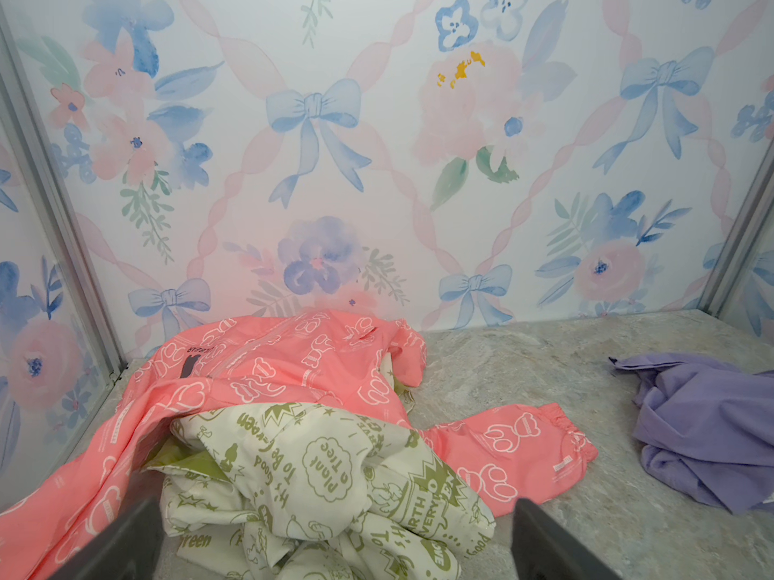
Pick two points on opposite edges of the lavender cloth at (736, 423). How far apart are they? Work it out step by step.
Real span ≈ 15.6 cm
Edges: (725, 507), (744, 373)
Span in the image = √((744 - 725)² + (507 - 373)²) = 135 px
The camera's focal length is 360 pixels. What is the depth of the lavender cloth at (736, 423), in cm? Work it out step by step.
Distance from the camera = focal length · real span / span in the image = 360 · 15.6 / 135 = 41.6 cm
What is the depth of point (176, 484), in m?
0.35
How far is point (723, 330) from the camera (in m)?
0.65
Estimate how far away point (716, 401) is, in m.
0.42
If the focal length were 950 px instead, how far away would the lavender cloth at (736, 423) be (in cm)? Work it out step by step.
Distance from the camera = focal length · real span / span in the image = 950 · 15.6 / 135 = 109.8 cm
